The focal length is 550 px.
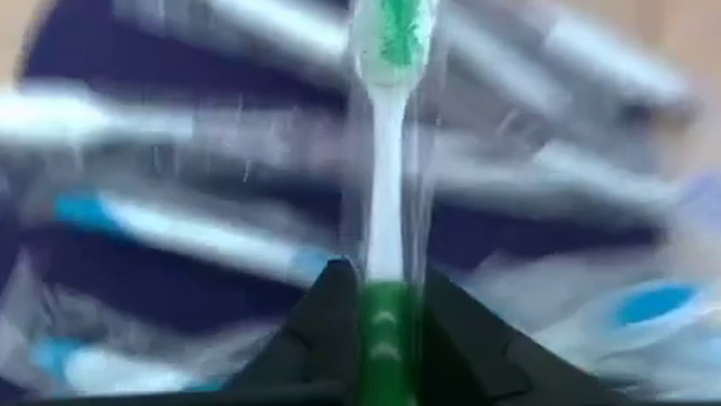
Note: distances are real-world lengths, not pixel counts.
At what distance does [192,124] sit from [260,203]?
0.086ft

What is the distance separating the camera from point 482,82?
0.166m

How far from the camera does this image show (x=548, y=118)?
0.165 metres

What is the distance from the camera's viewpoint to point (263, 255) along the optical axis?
0.136 meters

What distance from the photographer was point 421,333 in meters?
0.088

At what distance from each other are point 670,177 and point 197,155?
143mm

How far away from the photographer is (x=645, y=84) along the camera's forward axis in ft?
0.611

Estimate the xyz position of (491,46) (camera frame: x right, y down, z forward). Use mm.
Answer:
(41, -49, 174)

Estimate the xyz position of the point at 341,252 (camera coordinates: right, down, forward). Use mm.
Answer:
(-5, 12, 141)

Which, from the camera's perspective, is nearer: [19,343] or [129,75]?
[19,343]

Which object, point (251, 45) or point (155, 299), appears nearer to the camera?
point (155, 299)

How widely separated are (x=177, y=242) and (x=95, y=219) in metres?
0.021

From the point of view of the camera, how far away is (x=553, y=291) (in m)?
0.139

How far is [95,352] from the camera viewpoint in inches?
4.81

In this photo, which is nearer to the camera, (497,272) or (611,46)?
(497,272)

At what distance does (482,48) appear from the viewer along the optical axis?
0.173 m

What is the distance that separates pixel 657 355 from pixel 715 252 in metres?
0.061

